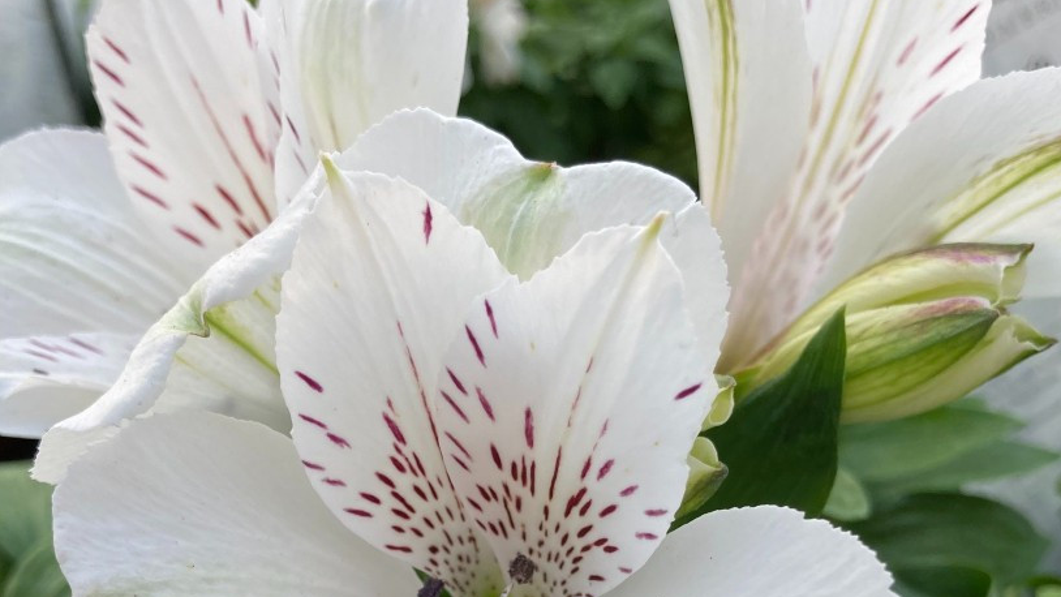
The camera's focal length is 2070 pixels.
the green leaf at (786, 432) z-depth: 20 cm
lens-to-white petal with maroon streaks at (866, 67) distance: 20 cm
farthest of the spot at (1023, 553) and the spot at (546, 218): the spot at (1023, 553)
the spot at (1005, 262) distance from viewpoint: 19 cm
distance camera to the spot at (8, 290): 20 cm
